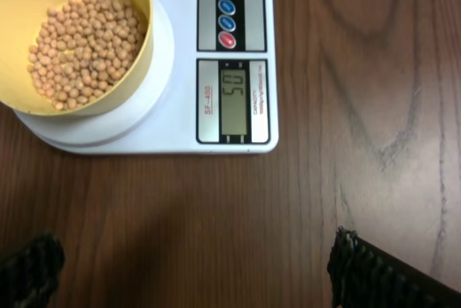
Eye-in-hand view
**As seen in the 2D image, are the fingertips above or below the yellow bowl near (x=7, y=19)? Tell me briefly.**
In the 2D image, the fingertips are below the yellow bowl near (x=7, y=19).

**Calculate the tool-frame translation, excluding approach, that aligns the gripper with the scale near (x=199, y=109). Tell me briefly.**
I'd say 0.1 centimetres to the right and 0.3 centimetres up.

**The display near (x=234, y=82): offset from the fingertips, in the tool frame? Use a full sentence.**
Go 2.8 centimetres to the right, 2.0 centimetres up and 14.9 centimetres forward.

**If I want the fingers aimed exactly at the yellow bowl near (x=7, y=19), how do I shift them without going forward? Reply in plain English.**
13.0 centimetres to the left and 6.6 centimetres up to line up with the yellow bowl near (x=7, y=19).

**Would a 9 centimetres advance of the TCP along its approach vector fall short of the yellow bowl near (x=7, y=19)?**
Yes

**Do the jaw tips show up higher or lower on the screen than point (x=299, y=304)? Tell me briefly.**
In the frame, the jaw tips appear higher than point (x=299, y=304).

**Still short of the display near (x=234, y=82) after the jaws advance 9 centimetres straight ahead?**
Yes

